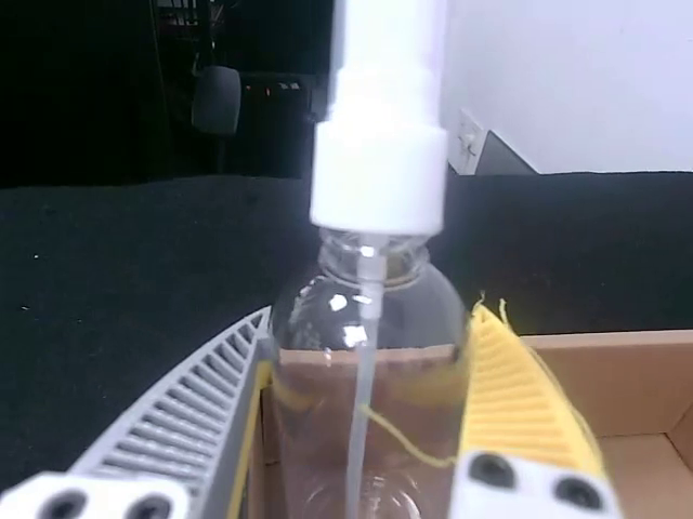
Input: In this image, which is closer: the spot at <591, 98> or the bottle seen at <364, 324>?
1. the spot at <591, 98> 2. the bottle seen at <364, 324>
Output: 2
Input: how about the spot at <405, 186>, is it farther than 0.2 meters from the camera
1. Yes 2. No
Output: 2
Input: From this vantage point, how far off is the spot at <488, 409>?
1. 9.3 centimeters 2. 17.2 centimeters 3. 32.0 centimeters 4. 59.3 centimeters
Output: 1
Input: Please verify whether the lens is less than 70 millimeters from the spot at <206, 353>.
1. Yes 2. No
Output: 2
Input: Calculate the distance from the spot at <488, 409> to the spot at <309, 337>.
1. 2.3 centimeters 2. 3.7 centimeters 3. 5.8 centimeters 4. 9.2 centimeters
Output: 2
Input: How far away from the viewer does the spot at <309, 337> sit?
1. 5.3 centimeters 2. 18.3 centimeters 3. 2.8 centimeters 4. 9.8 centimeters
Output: 4
